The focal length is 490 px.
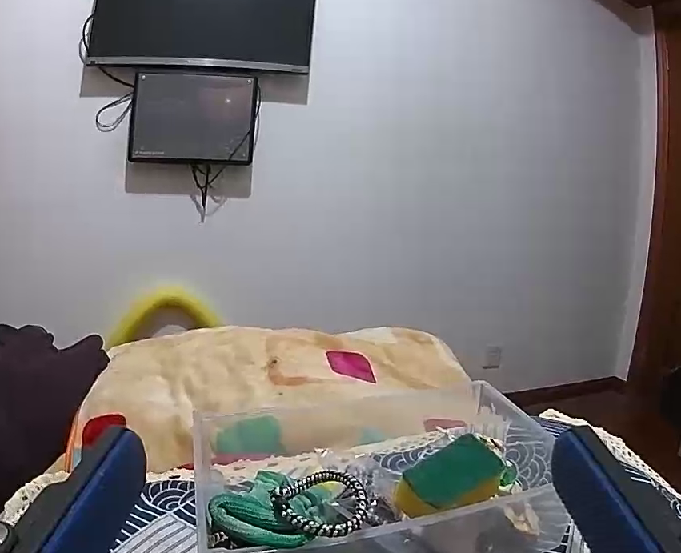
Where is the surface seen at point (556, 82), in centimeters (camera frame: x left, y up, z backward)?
(-93.2, 84.9, -187.8)

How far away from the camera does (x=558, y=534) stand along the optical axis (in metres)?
0.296

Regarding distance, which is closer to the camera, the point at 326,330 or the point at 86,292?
the point at 86,292

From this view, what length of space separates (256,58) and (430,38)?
67.3 centimetres

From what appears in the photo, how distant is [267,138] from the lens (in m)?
1.587

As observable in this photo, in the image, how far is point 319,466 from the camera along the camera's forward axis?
0.412 m

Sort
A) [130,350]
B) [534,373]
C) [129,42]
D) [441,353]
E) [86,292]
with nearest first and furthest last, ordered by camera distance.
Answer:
[130,350], [441,353], [129,42], [86,292], [534,373]

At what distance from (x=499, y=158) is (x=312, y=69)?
2.667 feet

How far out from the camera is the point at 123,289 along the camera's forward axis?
1532mm

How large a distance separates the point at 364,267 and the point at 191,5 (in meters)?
1.094

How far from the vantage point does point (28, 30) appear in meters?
1.260

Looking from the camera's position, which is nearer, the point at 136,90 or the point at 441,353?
the point at 441,353

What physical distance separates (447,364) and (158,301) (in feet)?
3.301

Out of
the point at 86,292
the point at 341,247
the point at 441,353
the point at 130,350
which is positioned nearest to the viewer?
the point at 130,350

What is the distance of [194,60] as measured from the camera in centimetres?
140.0

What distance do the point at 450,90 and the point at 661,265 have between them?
4.379 feet

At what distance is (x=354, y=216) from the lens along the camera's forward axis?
1.725m

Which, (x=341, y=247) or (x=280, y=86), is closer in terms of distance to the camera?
(x=280, y=86)

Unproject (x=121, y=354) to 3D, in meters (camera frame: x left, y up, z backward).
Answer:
(0.400, -0.140, -0.828)

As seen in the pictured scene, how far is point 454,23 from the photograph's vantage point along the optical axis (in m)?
1.696

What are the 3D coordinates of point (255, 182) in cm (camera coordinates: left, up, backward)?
(28.2, 31.4, -160.1)

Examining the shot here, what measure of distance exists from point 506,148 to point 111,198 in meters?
1.483

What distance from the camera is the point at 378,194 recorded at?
1.735 meters
